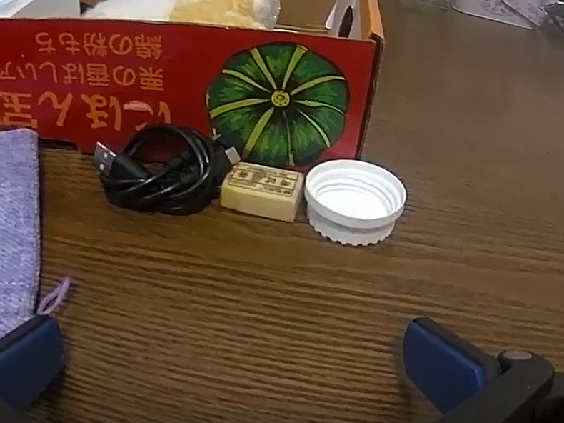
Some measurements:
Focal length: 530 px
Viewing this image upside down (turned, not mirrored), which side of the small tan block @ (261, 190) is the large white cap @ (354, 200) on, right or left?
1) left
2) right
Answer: 1)
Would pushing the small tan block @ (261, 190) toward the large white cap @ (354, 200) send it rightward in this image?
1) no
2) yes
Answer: 2)
